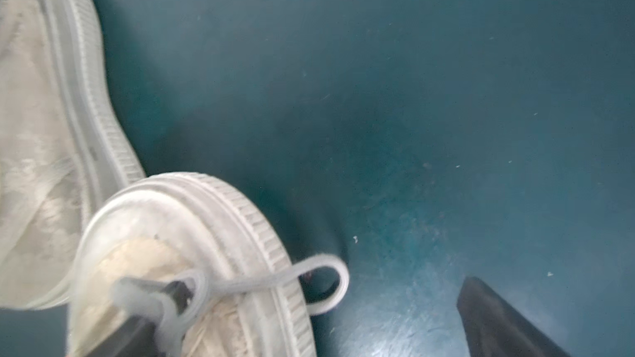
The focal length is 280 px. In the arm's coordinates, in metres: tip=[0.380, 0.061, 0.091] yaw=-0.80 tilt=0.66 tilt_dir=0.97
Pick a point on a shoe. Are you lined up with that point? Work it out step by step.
Shoe: pixel (24, 153)
Where the gripper would land if lowered straight down: (337, 253)
Error right in the image: about -0.140 m
Error up in the image: about 0.050 m
Image right, in the arm's axes = (cos(yaw), sin(yaw)) = (cos(-0.80), sin(-0.80)) = (0.697, -0.717)
Image up, in the arm's axes = (-sin(yaw), cos(yaw)) = (0.717, 0.697)
Move = error right * image right + error up * image up = -0.140 * (0.697, -0.717) + 0.050 * (0.717, 0.697) = (-0.062, 0.135) m
Goal = tip + move = (0.380, 0.061) + (-0.062, 0.135) = (0.318, 0.196) m
Distance to move = sqrt((-0.062)^2 + 0.135^2) = 0.149 m
Lined up (within 0.02 m)? 0.149 >= 0.02, so no
